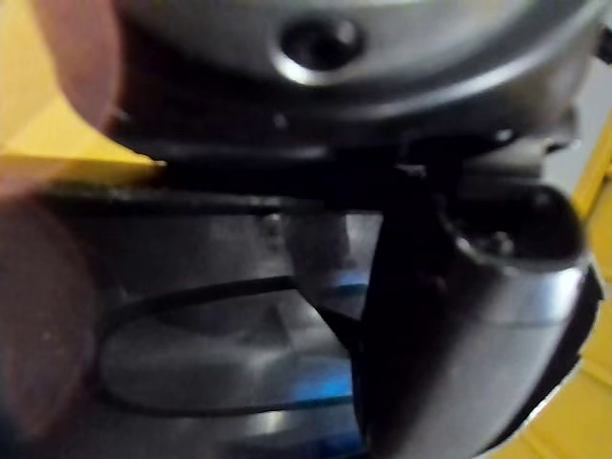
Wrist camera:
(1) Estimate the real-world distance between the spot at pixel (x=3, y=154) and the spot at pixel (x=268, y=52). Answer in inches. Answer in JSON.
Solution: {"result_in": 4.0}
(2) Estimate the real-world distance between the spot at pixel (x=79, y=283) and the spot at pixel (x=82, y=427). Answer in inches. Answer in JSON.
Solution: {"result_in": 2.3}
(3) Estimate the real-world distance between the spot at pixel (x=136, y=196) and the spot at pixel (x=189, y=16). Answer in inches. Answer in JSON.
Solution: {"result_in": 2.8}
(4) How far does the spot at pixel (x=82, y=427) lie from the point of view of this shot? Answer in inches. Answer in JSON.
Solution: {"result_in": 4.3}
